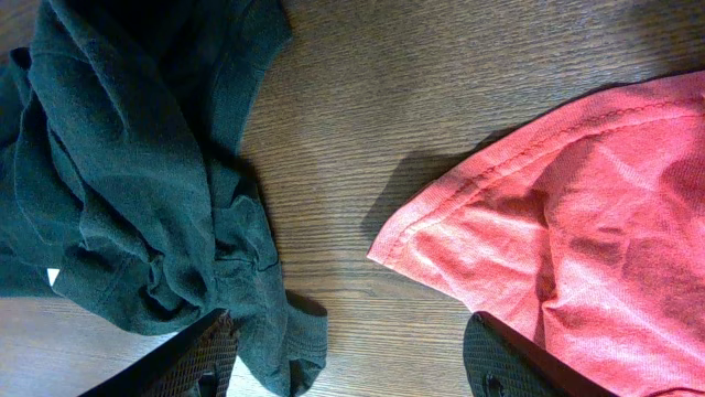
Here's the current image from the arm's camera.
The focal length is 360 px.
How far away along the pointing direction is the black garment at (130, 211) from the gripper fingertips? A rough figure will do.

7 cm.

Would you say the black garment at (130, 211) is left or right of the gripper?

Left.

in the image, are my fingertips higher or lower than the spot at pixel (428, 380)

Higher.

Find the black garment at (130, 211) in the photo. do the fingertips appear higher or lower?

Lower.

